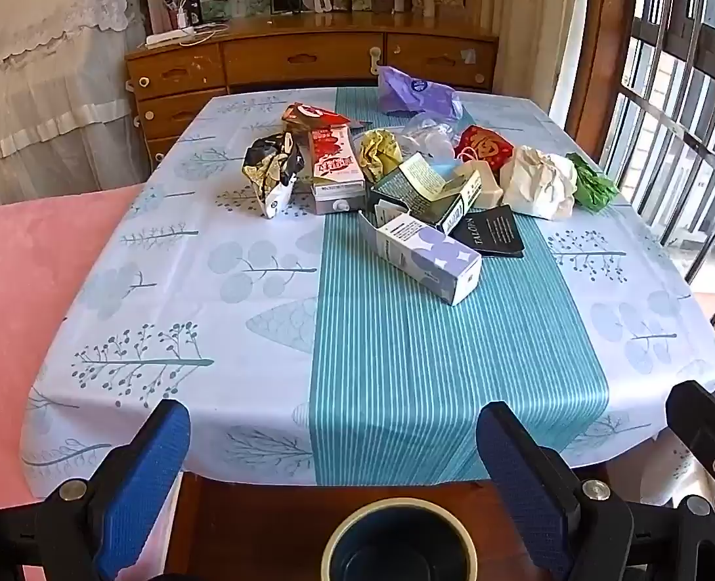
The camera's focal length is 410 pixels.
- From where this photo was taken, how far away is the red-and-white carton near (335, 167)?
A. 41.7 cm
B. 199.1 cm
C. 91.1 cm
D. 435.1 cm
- A
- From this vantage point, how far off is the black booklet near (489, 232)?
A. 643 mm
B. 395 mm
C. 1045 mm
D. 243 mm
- B
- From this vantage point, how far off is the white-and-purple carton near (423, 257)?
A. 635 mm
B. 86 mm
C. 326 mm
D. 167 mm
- C
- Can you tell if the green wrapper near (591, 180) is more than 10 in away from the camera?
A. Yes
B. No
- A
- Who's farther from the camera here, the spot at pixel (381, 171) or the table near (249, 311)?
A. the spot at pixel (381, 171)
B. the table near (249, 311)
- A
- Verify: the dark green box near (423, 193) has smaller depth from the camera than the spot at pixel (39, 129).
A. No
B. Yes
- B
